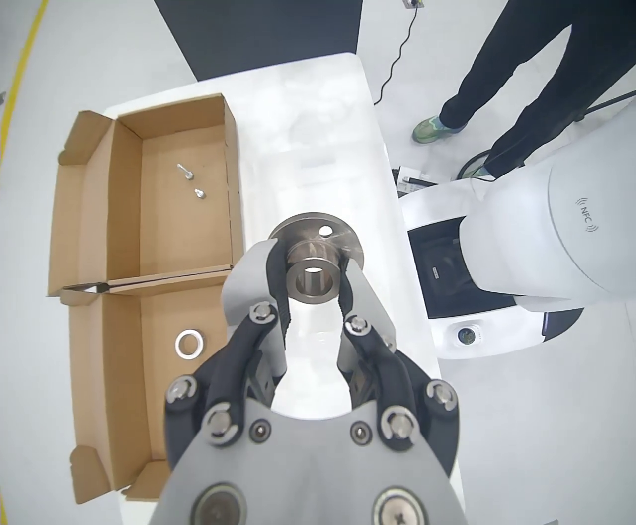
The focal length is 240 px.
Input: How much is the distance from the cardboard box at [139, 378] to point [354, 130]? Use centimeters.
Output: Looks like 60.2 centimeters.
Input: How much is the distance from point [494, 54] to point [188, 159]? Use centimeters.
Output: Looks like 110.2 centimeters.
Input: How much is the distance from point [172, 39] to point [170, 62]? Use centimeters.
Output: Looks like 21.2 centimeters.
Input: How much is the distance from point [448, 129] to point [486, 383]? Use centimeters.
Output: Looks like 119.2 centimeters.
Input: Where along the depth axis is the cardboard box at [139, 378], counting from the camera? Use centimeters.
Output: About 39.8 centimeters from the camera.
